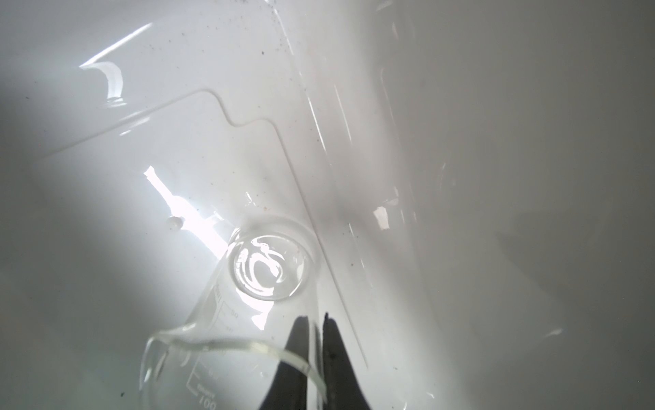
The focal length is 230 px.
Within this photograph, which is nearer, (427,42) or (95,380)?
(427,42)

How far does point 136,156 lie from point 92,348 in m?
0.117

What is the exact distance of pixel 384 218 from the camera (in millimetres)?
136

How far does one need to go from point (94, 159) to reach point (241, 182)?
69 millimetres

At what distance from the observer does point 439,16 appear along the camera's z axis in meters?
0.111

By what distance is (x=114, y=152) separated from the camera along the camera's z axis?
0.111 meters

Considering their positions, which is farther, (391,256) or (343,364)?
(391,256)

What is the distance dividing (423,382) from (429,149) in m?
0.167

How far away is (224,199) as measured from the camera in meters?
0.123

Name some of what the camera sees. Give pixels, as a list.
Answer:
- small clear glass beaker [270,270]

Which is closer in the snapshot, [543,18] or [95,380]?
[543,18]

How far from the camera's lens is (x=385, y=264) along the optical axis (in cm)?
14.4

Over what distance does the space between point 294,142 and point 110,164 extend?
0.296 ft

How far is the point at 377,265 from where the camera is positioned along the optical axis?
14.4 cm

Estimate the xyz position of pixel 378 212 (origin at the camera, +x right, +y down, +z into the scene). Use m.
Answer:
(0.037, 0.007, 0.134)

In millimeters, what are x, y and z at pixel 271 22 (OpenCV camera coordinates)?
(-20, -75, 104)

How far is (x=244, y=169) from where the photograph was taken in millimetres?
120

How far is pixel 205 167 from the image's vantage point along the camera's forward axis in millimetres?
118
